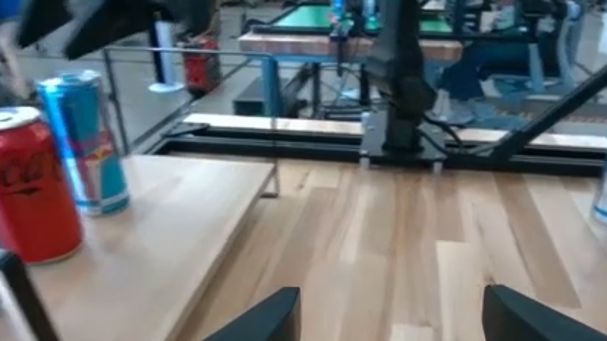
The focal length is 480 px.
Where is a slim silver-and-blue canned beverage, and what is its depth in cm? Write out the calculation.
Pixel: (72, 91)
Edges: (66, 74), (108, 213)
Size in the image = √((108 - 66)² + (213 - 74)²) = 145 px
True size ≈ 13.7 cm
Depth = focal length × true size / size in the image = 480 × 13.7 / 145 = 45.4 cm
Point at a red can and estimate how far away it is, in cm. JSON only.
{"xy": [9, 157], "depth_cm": 35.0}
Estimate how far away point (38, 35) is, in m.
0.43
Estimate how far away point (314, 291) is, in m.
0.46
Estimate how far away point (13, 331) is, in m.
0.34
